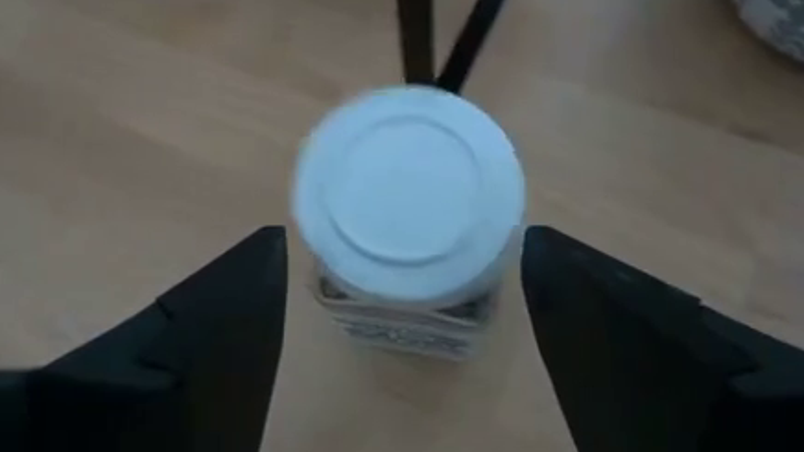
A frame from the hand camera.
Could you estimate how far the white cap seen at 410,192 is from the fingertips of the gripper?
10 millimetres
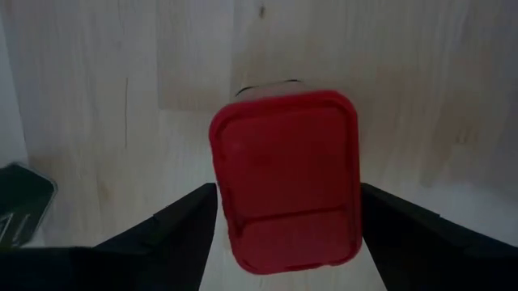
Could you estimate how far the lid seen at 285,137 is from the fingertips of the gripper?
36 millimetres
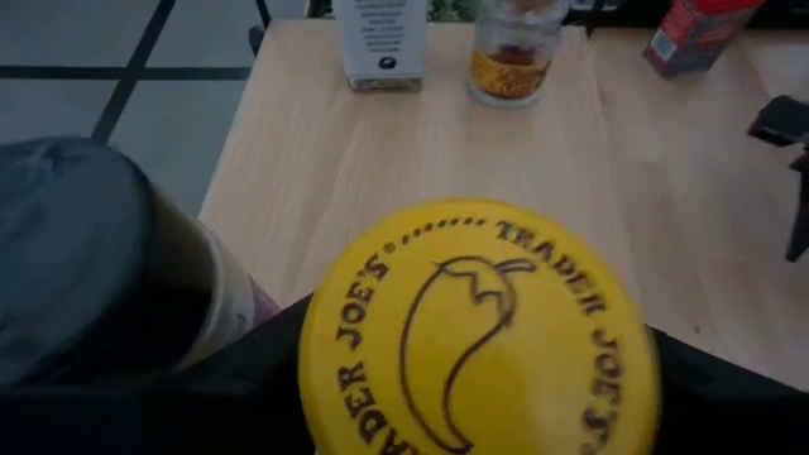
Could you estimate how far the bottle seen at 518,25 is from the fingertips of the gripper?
142 millimetres
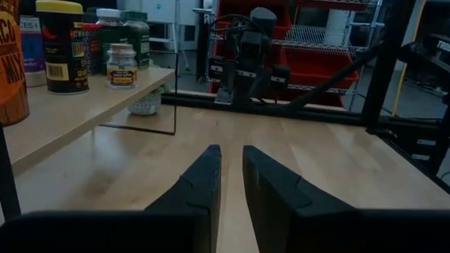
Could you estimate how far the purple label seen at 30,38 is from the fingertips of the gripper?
332 millimetres
